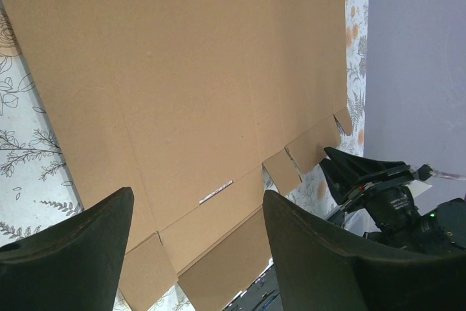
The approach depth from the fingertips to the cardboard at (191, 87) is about 16 cm.
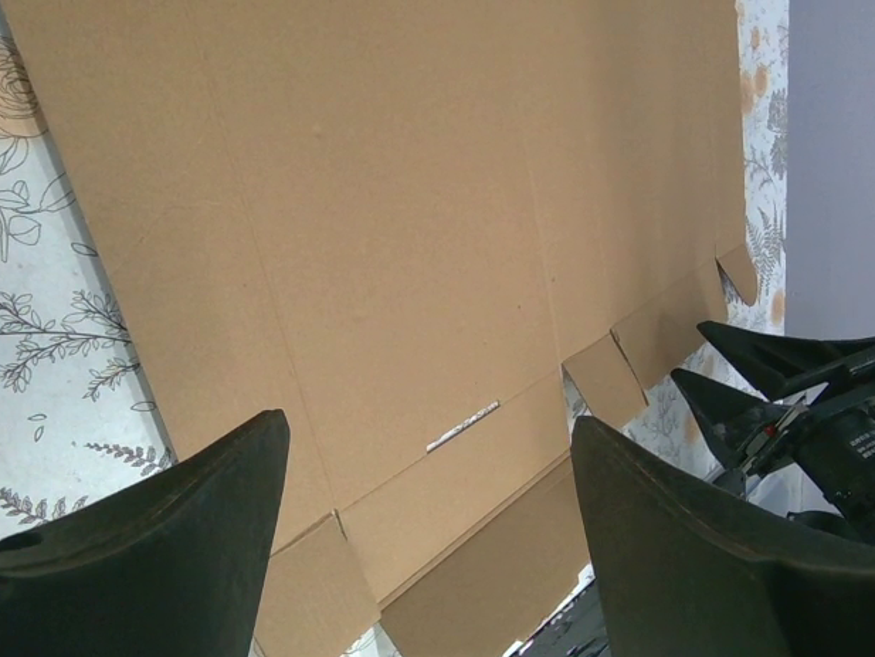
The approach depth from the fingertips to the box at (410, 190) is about 17 cm.
